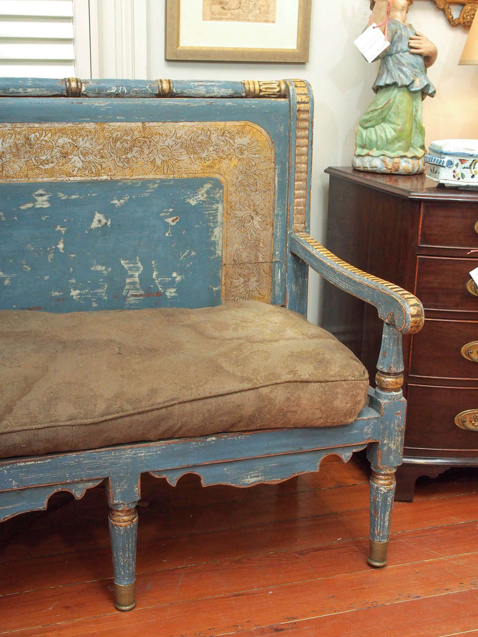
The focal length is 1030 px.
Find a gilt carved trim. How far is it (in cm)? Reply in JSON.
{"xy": [302, 155], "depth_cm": 288.4}
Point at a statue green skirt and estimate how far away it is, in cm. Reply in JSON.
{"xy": [391, 132], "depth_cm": 301.0}
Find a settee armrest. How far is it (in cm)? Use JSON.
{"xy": [361, 284], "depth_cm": 252.9}
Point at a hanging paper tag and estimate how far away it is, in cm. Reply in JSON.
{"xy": [371, 43], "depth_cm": 296.9}
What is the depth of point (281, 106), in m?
2.851
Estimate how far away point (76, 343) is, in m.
2.487
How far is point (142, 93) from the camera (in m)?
2.768
